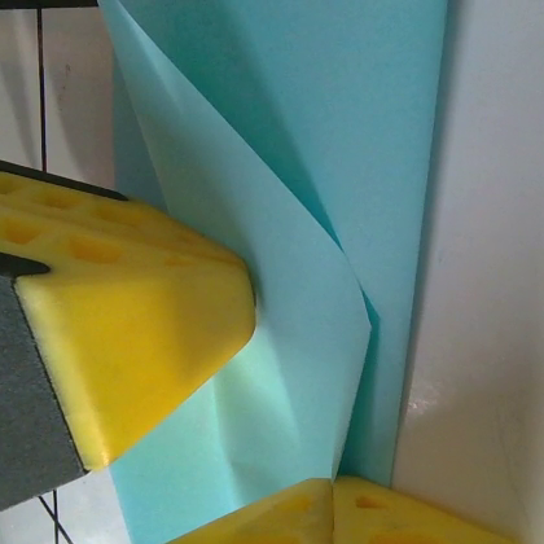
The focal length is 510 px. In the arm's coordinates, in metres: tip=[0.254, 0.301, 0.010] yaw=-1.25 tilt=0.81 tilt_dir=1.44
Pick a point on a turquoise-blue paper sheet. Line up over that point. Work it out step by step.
Turquoise-blue paper sheet: at (285, 113)
Spot straight below the gripper: (340, 500)
Offset right in the image: about -0.008 m
Offset up in the image: about 0.069 m
Image right, in the arm's axes = (cos(yaw), sin(yaw)) = (cos(-1.25), sin(-1.25)) = (0.315, -0.949)
Image up, in the arm's axes = (-sin(yaw), cos(yaw)) = (0.949, 0.315)
Move = offset right * image right + offset up * image up = -0.008 * (0.315, -0.949) + 0.069 * (0.949, 0.315) = (0.063, 0.029) m
New position = tip + move = (0.254, 0.301) + (0.063, 0.029) = (0.317, 0.330) m
Length of the move = sqrt(0.063^2 + 0.029^2) = 0.069 m
Already lined up (within 0.02 m)? 0.069 >= 0.02, so no
